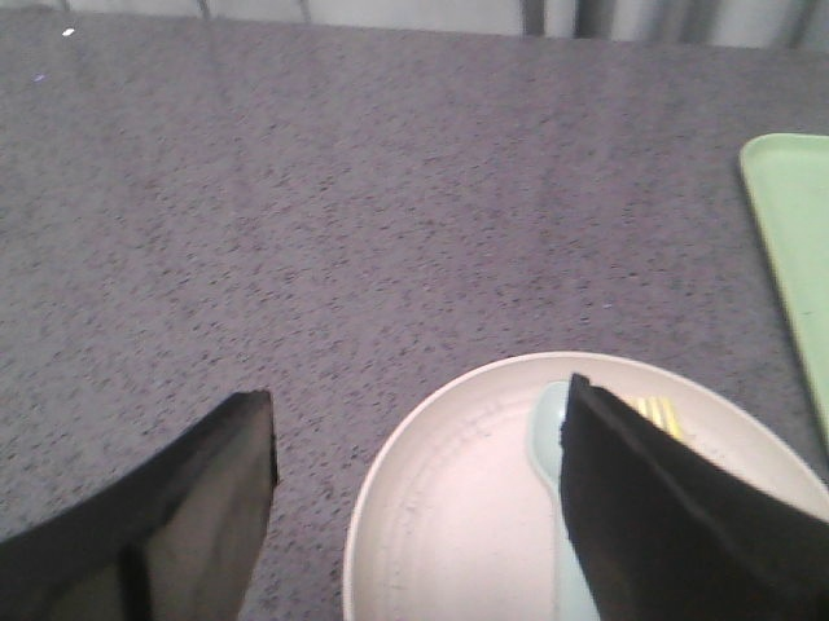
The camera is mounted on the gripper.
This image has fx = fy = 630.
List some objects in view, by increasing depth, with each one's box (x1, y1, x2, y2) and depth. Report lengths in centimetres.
light green spoon: [528, 382, 600, 621], 25.5 cm
white plate: [343, 352, 829, 621], 28.1 cm
yellow fork: [626, 396, 683, 441], 29.6 cm
green tray: [740, 133, 829, 446], 41.6 cm

